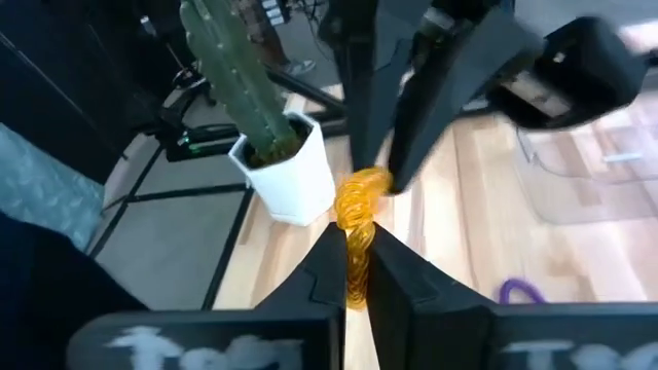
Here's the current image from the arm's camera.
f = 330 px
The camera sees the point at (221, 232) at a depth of 179 centimeters.
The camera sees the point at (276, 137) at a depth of 47 centimeters.
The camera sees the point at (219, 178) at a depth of 212 centimeters.
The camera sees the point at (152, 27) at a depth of 269 centimeters.
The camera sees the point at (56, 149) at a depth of 214 centimeters.
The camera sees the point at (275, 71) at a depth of 57 centimeters.
